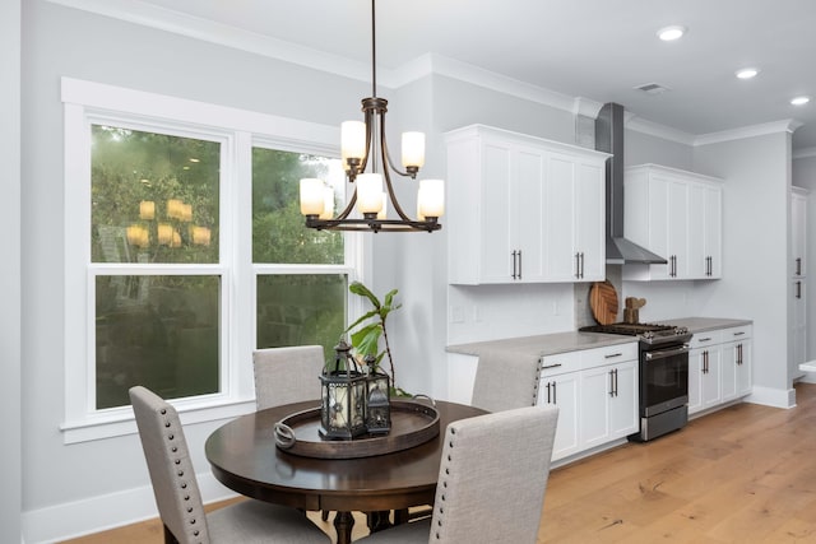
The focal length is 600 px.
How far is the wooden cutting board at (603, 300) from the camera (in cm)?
511.3
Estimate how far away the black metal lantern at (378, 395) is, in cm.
216.6
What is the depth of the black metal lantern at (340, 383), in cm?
208.6
